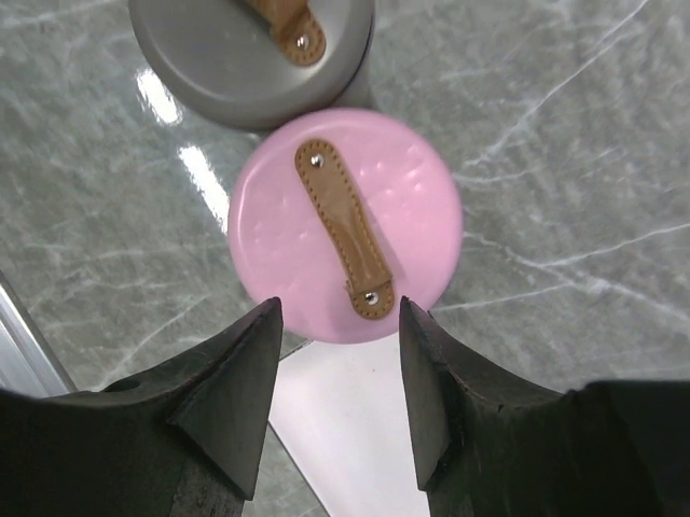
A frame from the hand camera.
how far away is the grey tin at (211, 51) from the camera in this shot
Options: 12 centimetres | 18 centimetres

18 centimetres

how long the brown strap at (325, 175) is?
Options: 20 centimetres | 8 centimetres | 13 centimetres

8 centimetres

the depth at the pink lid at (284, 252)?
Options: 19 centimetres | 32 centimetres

19 centimetres

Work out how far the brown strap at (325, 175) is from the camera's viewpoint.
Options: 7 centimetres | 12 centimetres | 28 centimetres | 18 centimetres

18 centimetres

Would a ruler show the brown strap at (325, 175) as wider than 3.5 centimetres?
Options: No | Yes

No

